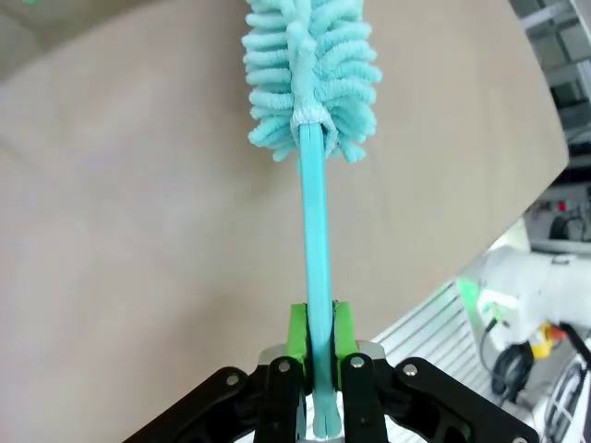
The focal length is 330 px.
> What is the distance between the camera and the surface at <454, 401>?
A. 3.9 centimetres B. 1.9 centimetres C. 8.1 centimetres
C. 8.1 centimetres
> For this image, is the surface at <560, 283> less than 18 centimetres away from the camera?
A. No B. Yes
A. No
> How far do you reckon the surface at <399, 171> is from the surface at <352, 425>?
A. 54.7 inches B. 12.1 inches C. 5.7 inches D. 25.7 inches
B. 12.1 inches
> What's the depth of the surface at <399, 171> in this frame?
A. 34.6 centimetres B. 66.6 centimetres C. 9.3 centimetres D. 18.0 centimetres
A. 34.6 centimetres
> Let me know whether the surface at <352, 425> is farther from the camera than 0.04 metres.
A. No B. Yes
B. Yes
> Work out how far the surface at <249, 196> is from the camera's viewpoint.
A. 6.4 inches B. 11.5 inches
B. 11.5 inches
